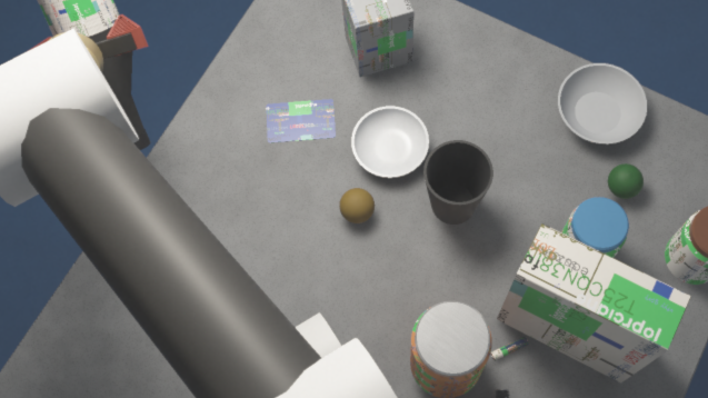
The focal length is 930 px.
> How much farther from the camera is the spot at pixel (568, 110) than the box at (591, 306)?
27.8 cm
> Is the spot at pixel (178, 366) nearer to the point the photo was taken from than the spot at pixel (554, 276)?
Yes
> How much distance separates the camera from the spot at pixel (183, 392)?
107.1 cm
